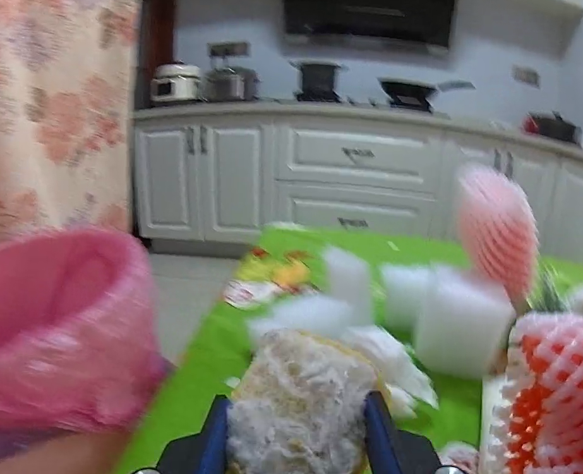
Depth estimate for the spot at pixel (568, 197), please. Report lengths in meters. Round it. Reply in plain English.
About 1.4 metres.
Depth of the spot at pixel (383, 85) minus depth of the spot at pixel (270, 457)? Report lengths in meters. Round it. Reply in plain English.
That's about 1.7 metres.
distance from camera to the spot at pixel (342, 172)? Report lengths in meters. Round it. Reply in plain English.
Approximately 1.8 metres.
